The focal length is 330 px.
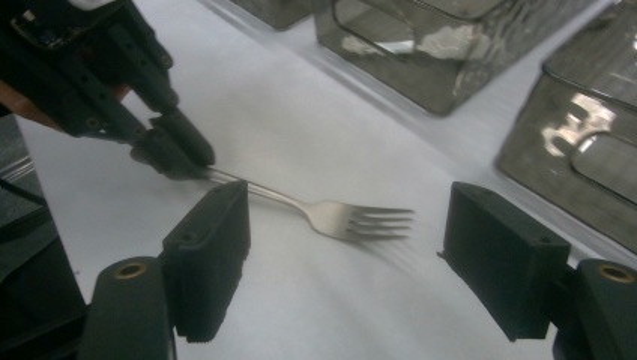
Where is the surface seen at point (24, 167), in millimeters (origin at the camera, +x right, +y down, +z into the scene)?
(-991, -44, 1096)

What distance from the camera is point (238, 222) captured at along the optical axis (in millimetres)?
87

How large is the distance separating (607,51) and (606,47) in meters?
0.02

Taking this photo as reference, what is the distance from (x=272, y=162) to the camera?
0.23m

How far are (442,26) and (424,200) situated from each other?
10.6 cm

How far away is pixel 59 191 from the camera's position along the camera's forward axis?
23.6cm

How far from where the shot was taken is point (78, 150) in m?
0.26

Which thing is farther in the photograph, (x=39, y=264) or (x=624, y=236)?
(x=39, y=264)

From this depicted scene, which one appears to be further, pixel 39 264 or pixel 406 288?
pixel 39 264

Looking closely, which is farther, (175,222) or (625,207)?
(175,222)

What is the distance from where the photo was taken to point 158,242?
0.20 meters

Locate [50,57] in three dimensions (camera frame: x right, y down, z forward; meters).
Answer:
(-0.121, -0.055, 0.146)

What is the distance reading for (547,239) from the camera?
68mm

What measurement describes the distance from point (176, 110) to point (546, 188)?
0.752 ft

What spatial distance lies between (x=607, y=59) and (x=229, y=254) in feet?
1.09

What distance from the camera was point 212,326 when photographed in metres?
0.07

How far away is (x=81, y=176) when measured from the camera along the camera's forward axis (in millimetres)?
242

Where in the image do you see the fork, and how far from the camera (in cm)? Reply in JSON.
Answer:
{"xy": [353, 219], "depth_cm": 20.2}
